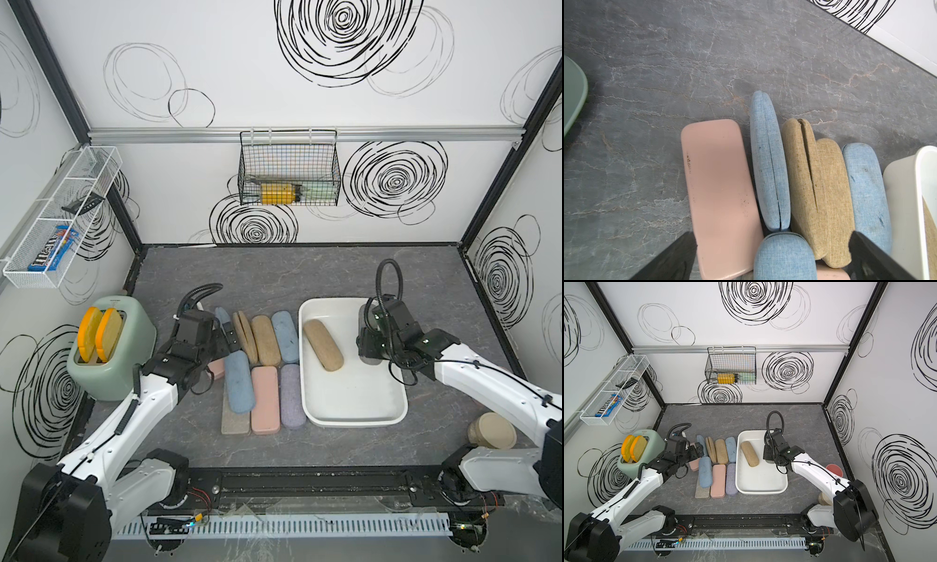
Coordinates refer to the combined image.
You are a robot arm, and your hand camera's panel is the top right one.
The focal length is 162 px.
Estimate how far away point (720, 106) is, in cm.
23.7
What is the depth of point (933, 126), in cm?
39.2
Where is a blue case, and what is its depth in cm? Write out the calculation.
Position in the image: (784, 260)
Endpoints: (755, 259), (814, 259)
Size in the image = 814 - 755 = 59 px
Physical size ≈ 5.7 cm
Depth = focal length · physical size / size in the image = 162 · 5.7 / 59 = 15.7 cm
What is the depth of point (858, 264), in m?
0.085
